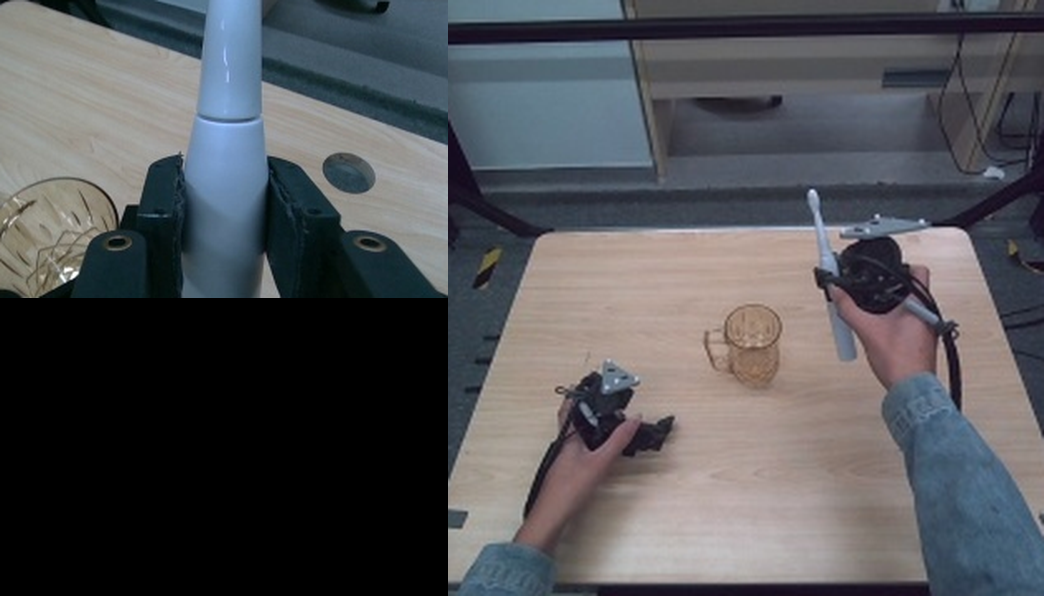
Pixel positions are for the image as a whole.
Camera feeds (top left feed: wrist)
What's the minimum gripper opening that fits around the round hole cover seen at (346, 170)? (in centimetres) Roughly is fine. Approximately 5 cm.
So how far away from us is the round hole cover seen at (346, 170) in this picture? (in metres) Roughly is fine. Approximately 0.35 m.
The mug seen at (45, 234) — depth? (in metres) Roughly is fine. Approximately 0.25 m.
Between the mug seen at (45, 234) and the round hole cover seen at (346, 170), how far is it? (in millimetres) Approximately 280 mm.
